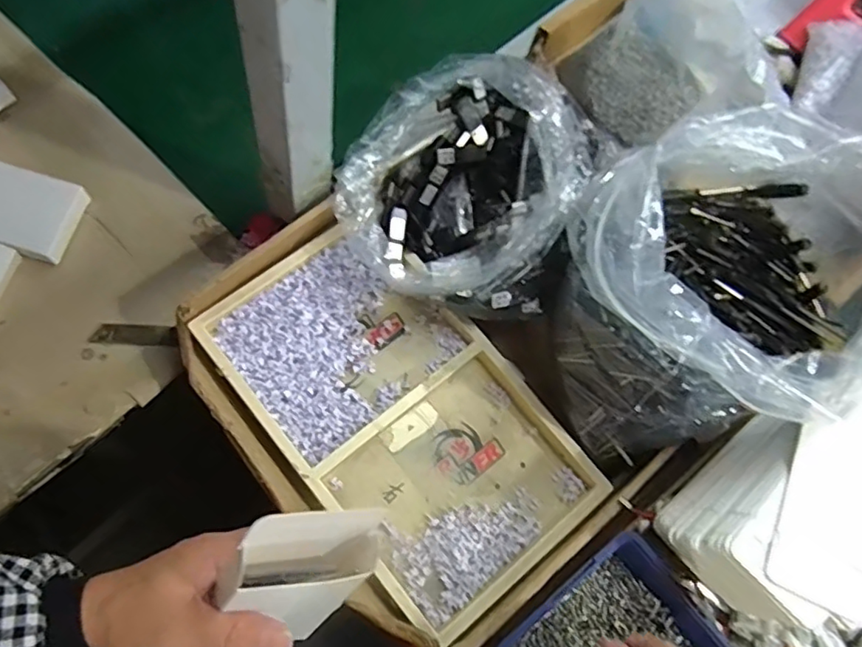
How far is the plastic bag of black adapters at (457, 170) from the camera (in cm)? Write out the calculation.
Edge pixels: (522, 58), (416, 298)
True size ≈ 22.1 cm
Size in the image = √((522 − 416)² + (298 − 58)²) = 262 px
Focal length ≈ 590 px
Distance = focal length × true size / size in the image = 590 × 22.1 / 262 = 49.8 cm
